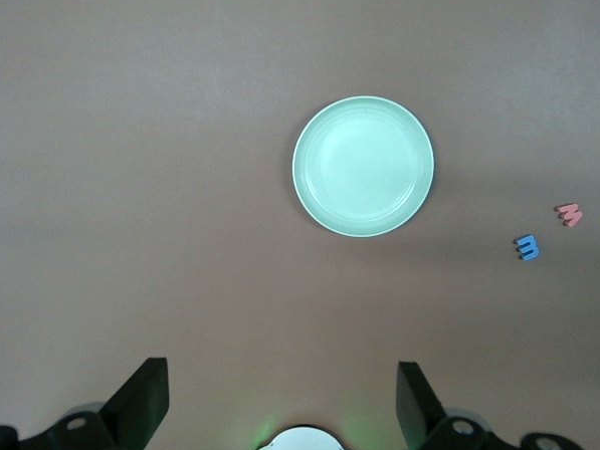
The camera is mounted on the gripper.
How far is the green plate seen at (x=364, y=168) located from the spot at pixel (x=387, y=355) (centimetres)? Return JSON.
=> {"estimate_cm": 32.0}
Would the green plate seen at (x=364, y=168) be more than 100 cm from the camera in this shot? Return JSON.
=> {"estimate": false}
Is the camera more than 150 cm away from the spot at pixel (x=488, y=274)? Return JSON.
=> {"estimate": false}
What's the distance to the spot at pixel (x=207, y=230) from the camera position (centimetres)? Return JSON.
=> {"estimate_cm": 62.0}
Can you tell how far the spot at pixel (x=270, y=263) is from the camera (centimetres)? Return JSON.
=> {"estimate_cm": 62.7}
